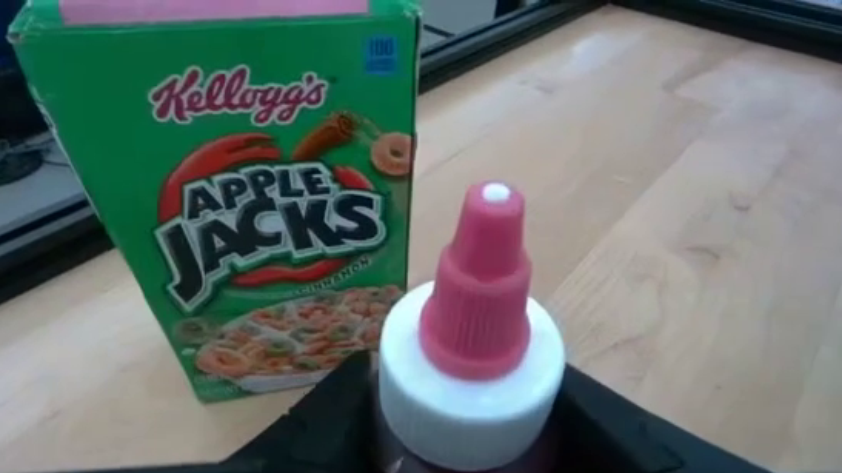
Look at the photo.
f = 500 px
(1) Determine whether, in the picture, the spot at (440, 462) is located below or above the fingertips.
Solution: below
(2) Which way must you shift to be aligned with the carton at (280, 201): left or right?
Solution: left
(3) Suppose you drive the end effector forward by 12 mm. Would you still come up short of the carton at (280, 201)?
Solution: yes
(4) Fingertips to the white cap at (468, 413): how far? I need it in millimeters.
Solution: approximately 40 mm
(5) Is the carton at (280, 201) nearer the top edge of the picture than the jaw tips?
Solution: yes
